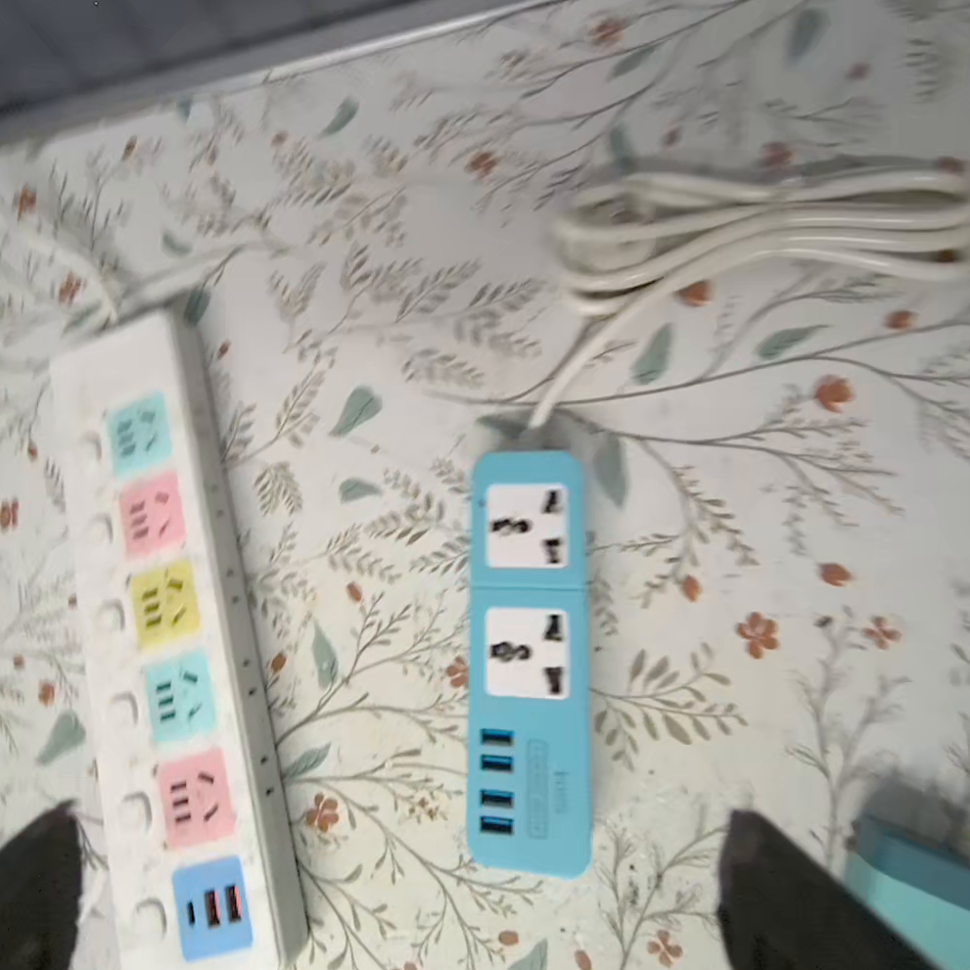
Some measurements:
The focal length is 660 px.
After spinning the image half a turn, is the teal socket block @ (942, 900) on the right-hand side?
No
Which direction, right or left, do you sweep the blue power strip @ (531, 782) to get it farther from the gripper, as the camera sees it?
Right
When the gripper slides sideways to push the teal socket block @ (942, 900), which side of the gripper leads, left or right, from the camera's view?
Right
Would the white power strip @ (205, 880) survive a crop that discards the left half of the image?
No
